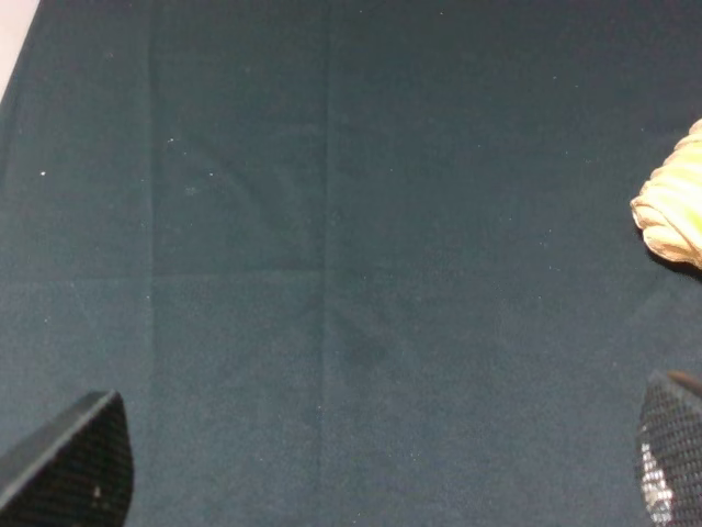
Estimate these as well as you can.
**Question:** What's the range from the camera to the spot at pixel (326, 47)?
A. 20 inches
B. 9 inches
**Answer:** A

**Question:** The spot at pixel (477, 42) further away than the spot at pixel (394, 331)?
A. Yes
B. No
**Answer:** A

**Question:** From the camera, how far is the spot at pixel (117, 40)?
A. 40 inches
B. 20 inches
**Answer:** B

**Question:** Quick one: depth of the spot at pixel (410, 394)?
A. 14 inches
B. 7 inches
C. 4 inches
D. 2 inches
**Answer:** A

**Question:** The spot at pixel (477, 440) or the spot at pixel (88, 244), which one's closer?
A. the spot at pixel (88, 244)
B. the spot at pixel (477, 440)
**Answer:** B

